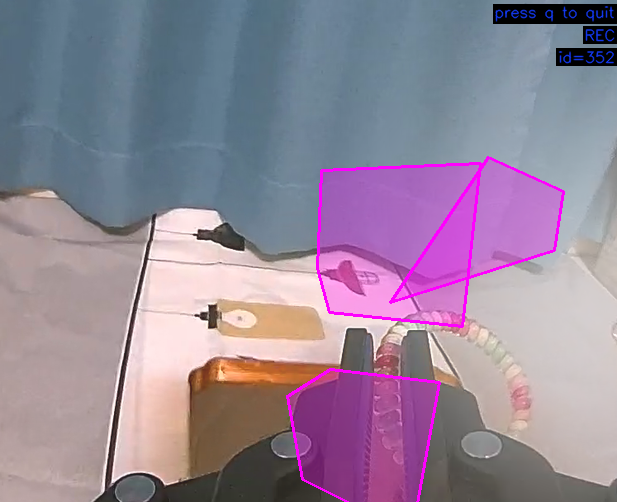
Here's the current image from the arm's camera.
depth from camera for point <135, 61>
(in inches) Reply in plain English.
Depth: 19.6 inches.
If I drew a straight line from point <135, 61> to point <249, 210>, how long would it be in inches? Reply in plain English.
It comes to 8.7 inches.
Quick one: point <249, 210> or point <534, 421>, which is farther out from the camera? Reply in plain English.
Point <249, 210> sits farther back.
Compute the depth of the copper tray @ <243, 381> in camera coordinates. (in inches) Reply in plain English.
17.7 inches, roughly.
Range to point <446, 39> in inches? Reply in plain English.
I'd say 20.0 inches.
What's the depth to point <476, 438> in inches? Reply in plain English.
Around 3.1 inches.
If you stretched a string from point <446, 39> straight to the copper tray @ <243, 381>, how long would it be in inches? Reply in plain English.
Approximately 16.1 inches.
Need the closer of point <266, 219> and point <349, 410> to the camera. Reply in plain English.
point <349, 410>
